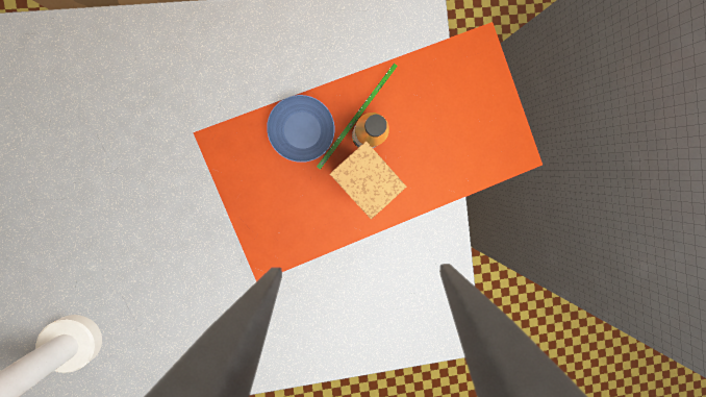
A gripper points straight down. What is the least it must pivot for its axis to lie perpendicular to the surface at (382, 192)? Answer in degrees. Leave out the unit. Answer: 0
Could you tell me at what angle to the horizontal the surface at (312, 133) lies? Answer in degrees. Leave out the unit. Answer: 0
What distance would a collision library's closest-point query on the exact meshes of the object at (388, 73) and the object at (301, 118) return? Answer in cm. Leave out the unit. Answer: 1.5
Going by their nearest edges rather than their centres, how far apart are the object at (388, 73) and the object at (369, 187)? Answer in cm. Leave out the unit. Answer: 1.9
